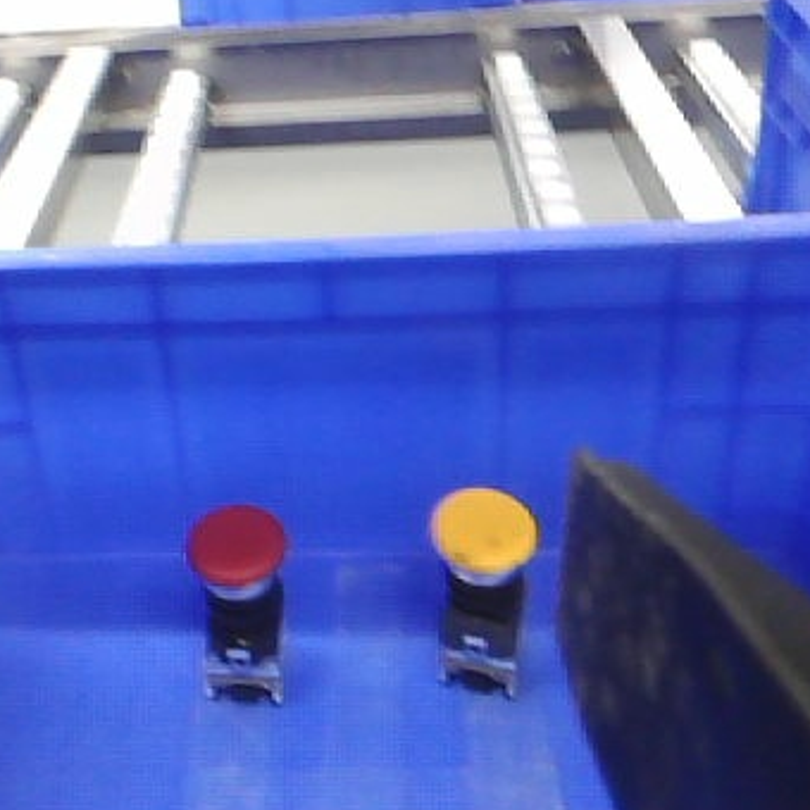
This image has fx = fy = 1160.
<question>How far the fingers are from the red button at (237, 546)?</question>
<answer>32.3 cm</answer>
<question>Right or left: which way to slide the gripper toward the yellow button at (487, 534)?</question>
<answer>right</answer>
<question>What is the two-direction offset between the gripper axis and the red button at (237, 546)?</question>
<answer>left 0.3 cm; down 18.5 cm</answer>
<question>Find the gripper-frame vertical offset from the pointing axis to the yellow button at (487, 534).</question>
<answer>down 17.7 cm</answer>
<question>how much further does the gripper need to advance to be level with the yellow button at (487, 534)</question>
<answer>25.9 cm</answer>
